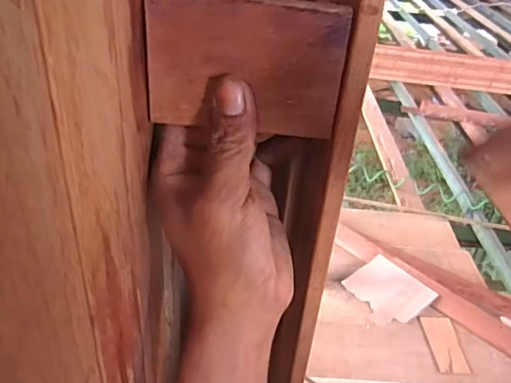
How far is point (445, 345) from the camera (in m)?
1.267
